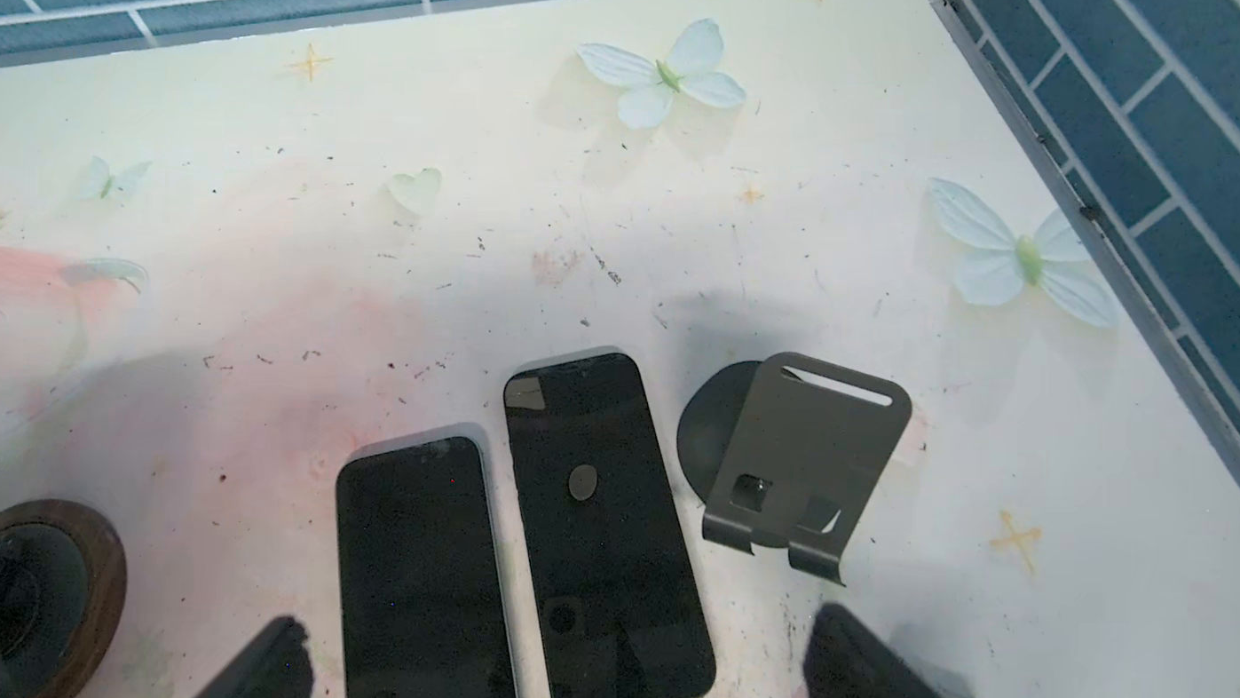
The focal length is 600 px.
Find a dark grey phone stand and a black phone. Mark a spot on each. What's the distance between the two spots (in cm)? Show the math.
Dark grey phone stand: at (785, 448), depth ≈ 24.4 cm
Black phone: at (626, 640), depth ≈ 26.1 cm
Gap in the image plane ≈ 10.3 cm
Depth gap = 26.1 − 24.4 = 1.7 cm
Total distance = √(gap in the image plane² + depth gap²) = √(10.3² + 1.7²) = 10.4 cm
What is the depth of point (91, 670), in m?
0.26
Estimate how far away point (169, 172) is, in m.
0.39
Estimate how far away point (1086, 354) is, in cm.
32.6
